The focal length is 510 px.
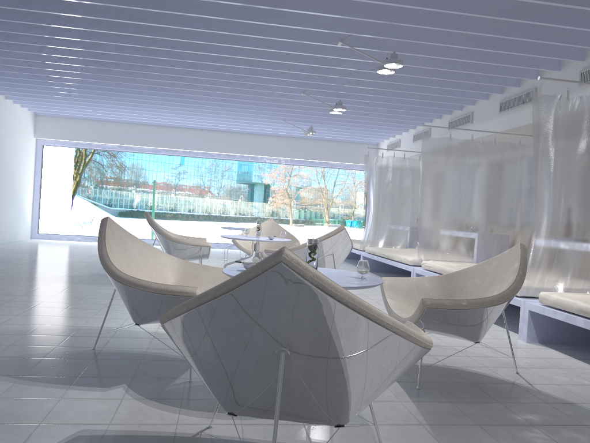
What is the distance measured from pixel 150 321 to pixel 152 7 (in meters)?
2.84

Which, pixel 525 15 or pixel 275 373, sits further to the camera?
pixel 525 15

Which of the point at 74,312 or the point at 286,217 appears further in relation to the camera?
the point at 286,217

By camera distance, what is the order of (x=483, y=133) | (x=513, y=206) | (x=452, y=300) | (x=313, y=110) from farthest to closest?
1. (x=313, y=110)
2. (x=483, y=133)
3. (x=513, y=206)
4. (x=452, y=300)

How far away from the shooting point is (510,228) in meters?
6.20

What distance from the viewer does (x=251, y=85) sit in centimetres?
681

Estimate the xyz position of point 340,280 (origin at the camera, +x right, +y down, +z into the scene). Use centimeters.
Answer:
(22, 29, 247)

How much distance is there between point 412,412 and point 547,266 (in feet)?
7.01

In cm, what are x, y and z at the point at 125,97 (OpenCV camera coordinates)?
(-262, -191, 792)

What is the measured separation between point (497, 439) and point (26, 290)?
4122mm

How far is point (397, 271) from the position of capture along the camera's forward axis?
8.23 meters

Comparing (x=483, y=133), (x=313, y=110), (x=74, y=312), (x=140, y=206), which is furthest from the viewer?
(x=140, y=206)

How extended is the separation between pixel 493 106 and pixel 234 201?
7.26 metres

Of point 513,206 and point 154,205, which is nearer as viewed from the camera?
point 513,206

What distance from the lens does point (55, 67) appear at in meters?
6.43

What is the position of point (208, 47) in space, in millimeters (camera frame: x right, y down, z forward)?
(-906, -1822, 5341)

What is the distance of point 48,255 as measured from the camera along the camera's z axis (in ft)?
24.7

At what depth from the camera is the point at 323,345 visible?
1.36 m

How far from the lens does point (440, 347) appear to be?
347cm

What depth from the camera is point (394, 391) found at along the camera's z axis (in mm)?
2514

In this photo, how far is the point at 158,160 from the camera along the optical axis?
12.1 m

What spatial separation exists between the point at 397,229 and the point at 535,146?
177 inches

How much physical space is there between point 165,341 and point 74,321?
0.81 m
